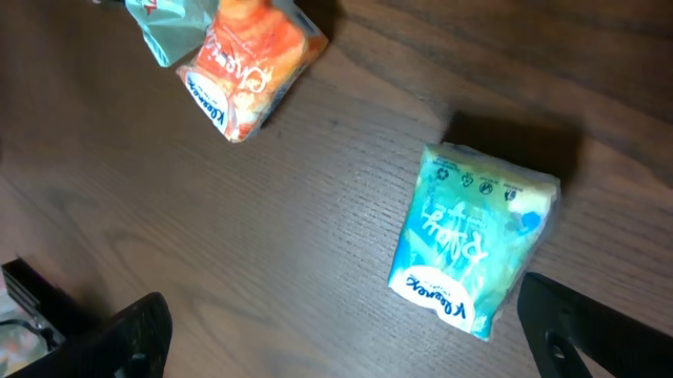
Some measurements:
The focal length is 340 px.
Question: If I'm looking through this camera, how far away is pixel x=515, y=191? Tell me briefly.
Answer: Somewhere near 12.1 cm.

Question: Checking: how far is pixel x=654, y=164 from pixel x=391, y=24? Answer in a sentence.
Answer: It comes to 11.7 cm.

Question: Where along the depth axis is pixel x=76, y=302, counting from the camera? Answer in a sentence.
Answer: I'd estimate 44.4 cm.

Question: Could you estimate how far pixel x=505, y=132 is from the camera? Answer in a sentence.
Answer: I'd estimate 14.6 cm.

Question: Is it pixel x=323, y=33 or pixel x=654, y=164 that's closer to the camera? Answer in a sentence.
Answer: Pixel x=654, y=164 is closer to the camera.

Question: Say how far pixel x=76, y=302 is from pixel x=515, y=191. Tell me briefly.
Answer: Roughly 53.7 cm in a straight line.

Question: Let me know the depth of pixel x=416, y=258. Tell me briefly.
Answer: Roughly 15.1 cm from the viewpoint.

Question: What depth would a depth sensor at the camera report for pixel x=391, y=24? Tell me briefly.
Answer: 15.5 cm or so.

